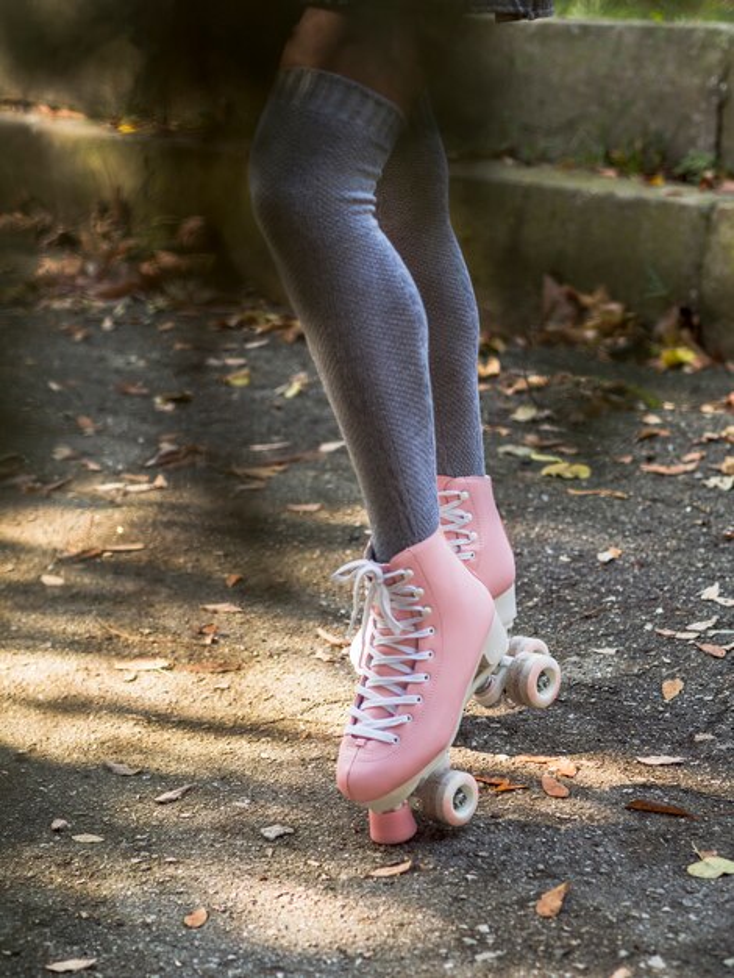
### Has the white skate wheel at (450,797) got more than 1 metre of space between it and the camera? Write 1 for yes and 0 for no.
1

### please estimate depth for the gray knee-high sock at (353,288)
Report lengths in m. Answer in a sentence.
From the lens, the gray knee-high sock at (353,288) is about 1.95 metres away.

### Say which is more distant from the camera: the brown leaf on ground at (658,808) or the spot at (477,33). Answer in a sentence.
Of the two, the brown leaf on ground at (658,808) and the spot at (477,33), the farther is the brown leaf on ground at (658,808).

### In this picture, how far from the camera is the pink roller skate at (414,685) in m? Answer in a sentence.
The distance from the camera to the pink roller skate at (414,685) is 2.08 metres.

